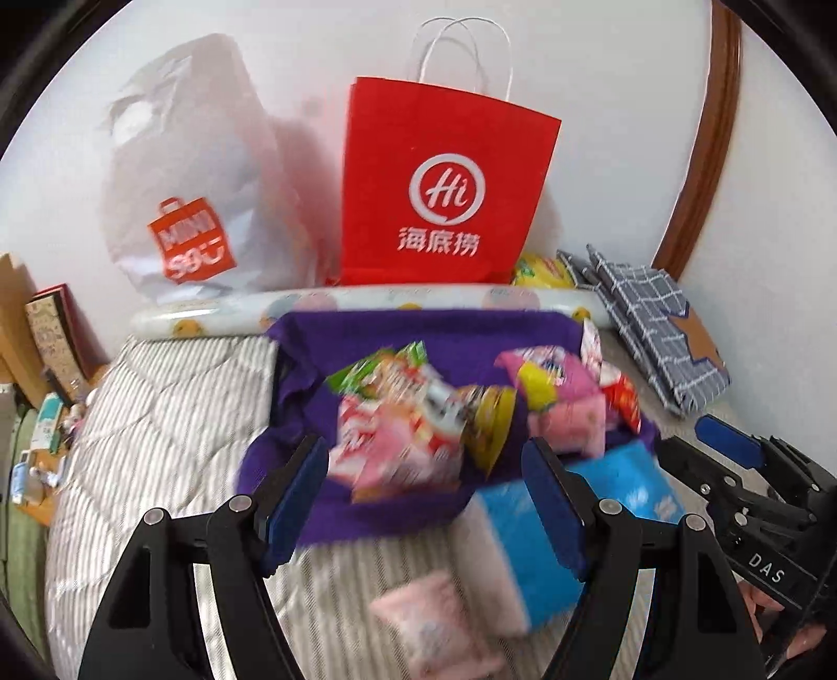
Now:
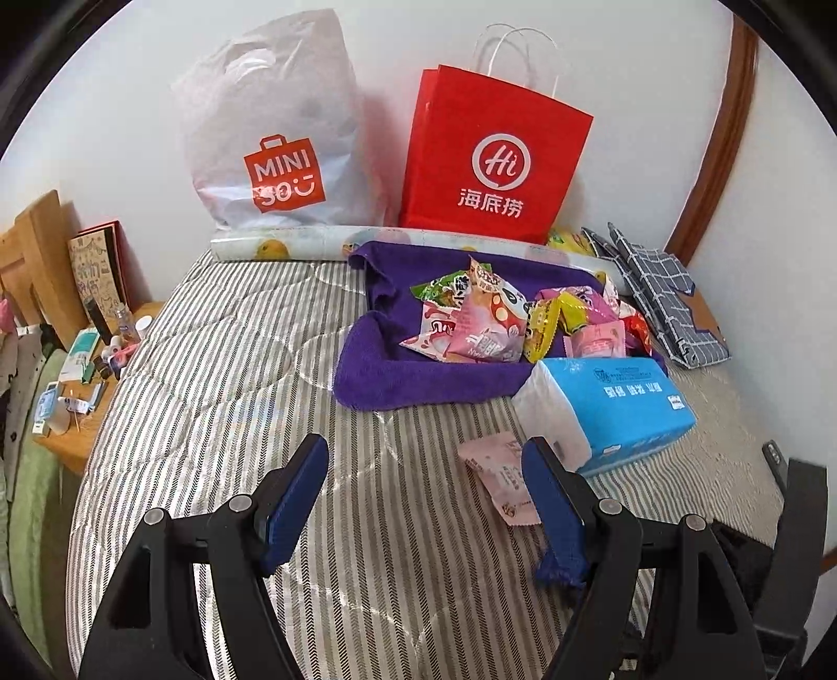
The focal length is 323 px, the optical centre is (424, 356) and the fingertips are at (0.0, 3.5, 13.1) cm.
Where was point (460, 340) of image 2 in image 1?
[372, 469]
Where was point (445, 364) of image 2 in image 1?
[353, 505]
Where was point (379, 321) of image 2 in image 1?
[277, 441]
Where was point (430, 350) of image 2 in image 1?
[342, 473]
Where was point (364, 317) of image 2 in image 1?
[261, 437]
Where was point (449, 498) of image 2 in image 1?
[366, 653]
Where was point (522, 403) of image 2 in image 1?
[461, 534]
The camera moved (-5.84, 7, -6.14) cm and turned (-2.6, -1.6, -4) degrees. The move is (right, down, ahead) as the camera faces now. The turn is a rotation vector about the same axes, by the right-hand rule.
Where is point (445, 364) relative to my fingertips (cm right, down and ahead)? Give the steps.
Same point in image 1: (353, 505)
Lens distortion: too large to triangulate
Estimated depth: about 23.3 cm
Right of the camera = (x - centre x) * depth / focal length = (445 - 424) * 23.3 / 323 = 1.5 cm
Down from the camera = (y - centre y) * depth / focal length = (364 - 356) * 23.3 / 323 = 0.6 cm
Offset = (right, down, depth) - fingertips = (1.5, 0.6, 23.3) - (0.0, 3.5, 13.1) = (1.5, -2.9, 10.2) cm
Between the fingers? no
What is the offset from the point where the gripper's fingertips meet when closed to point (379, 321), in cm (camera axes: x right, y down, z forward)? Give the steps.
Same point in image 1: (277, 441)
Lens distortion: too large to triangulate
Estimated depth: about 26.3 cm
Right of the camera = (x - centre x) * depth / focal length = (379 - 424) * 26.3 / 323 = -3.7 cm
Down from the camera = (y - centre y) * depth / focal length = (321 - 356) * 26.3 / 323 = -2.8 cm
Offset = (right, down, depth) - fingertips = (-3.7, -2.8, 26.3) - (0.0, 3.5, 13.1) = (-3.7, -6.3, 13.2) cm
Between the fingers? no
